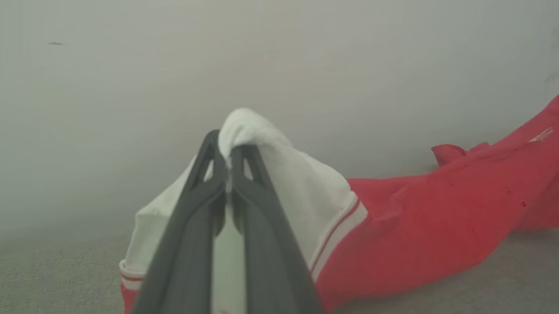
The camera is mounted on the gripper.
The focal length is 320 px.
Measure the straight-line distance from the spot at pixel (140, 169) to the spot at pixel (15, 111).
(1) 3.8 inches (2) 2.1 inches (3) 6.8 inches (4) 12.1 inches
(3)
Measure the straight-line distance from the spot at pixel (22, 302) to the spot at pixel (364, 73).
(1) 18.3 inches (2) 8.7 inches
(1)
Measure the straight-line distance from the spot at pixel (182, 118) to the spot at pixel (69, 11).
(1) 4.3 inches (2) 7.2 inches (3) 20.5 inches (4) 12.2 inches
(2)
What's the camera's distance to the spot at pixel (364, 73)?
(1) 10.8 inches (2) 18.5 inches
(2)
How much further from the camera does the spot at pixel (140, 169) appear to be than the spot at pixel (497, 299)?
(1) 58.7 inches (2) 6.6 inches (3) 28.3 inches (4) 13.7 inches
(2)
